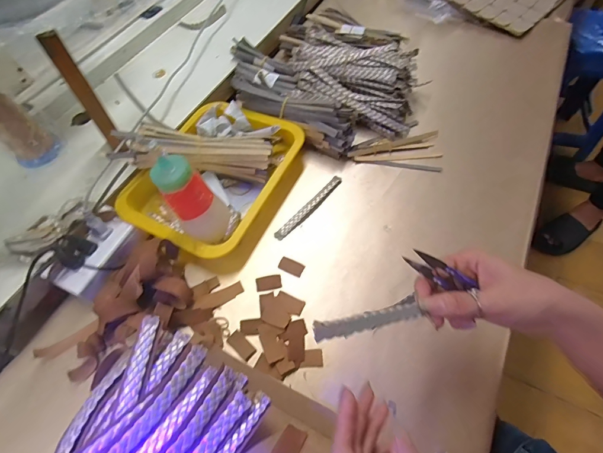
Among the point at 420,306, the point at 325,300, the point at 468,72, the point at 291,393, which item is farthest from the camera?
the point at 468,72

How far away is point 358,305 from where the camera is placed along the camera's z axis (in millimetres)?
427

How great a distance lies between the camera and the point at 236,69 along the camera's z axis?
0.62 metres

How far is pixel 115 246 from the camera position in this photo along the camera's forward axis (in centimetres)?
44.5

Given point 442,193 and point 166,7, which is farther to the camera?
point 166,7

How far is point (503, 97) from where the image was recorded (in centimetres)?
65.7

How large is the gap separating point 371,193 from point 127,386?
0.39 metres

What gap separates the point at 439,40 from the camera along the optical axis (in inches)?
27.77

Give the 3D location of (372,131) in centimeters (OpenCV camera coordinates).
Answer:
(11.9, -16.0, 57.2)

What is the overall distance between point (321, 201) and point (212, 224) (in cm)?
16.3

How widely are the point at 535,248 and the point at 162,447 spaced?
1.31 metres

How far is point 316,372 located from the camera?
39.1cm

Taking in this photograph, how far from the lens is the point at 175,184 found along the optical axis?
1.260ft

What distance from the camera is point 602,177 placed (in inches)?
49.79

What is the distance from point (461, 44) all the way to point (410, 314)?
0.66m

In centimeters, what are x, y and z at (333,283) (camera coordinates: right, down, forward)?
(4.1, 7.4, 44.1)

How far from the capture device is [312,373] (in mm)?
390

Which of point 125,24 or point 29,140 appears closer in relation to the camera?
point 29,140

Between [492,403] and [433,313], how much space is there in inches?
6.75

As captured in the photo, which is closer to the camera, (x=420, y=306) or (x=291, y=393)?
(x=420, y=306)

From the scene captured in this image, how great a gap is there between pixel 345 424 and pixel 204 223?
301 millimetres

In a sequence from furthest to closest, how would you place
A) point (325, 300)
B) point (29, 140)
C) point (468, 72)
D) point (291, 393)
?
point (468, 72) > point (29, 140) > point (325, 300) > point (291, 393)

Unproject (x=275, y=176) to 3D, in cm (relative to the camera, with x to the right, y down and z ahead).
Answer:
(-3.7, -7.0, 48.3)
